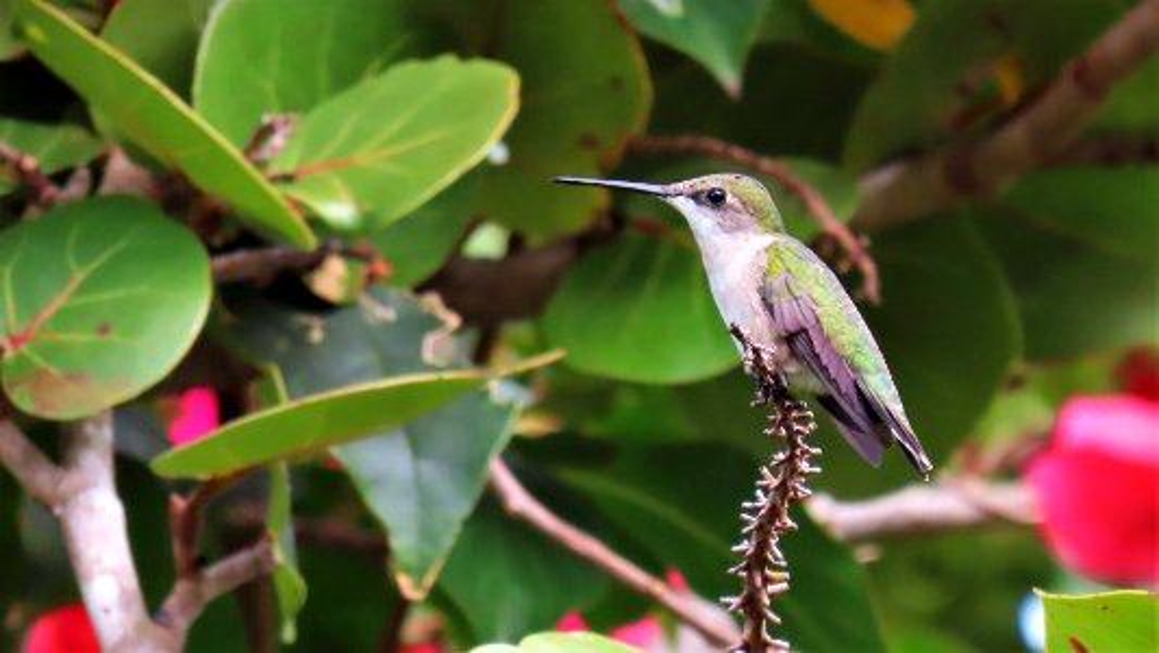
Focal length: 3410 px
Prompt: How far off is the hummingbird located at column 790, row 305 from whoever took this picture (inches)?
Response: about 20.1 in

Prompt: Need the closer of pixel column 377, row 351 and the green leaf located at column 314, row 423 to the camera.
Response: the green leaf located at column 314, row 423

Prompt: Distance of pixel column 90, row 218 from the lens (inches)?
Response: about 21.7 in

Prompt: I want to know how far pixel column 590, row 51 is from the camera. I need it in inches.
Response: about 23.3 in

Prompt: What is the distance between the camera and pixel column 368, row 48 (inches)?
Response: about 22.9 in

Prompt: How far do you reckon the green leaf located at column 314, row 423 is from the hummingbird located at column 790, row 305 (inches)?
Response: about 2.9 in

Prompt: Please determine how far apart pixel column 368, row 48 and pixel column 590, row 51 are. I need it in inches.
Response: about 1.5 in

